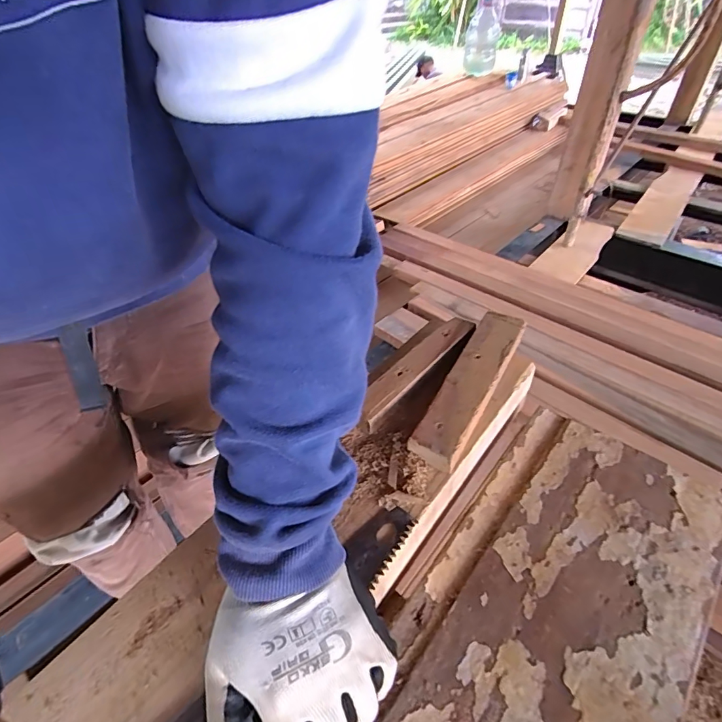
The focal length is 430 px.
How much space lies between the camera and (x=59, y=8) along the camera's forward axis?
14.7cm

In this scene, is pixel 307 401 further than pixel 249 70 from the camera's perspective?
Yes

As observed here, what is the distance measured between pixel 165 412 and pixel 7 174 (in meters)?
0.428

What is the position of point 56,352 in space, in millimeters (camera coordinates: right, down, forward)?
(-293, -8, 413)

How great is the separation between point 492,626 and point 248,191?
13.72 inches

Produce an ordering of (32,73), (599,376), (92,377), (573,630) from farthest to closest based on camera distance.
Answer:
(599,376) → (92,377) → (573,630) → (32,73)

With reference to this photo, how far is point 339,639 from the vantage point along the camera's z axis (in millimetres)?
265

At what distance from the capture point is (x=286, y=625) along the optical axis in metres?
0.262

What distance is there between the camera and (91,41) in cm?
16.0

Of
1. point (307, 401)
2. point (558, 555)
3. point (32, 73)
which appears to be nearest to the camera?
point (32, 73)

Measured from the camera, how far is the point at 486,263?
5.681 feet

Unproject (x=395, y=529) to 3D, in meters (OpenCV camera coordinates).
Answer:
(0.028, 0.136, 0.346)

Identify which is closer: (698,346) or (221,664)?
(221,664)

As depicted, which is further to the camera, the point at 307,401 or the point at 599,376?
the point at 599,376

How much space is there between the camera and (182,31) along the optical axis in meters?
0.159

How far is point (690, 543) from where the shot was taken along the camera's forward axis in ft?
1.176

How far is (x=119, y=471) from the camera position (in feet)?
1.795

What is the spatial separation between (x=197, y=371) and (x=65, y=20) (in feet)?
1.371

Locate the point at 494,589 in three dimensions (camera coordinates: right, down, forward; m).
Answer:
(0.108, 0.186, 0.349)

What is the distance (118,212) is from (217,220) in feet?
0.192

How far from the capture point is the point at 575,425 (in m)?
0.451

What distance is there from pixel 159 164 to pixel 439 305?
1380 mm

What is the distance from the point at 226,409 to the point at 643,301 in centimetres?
170.7
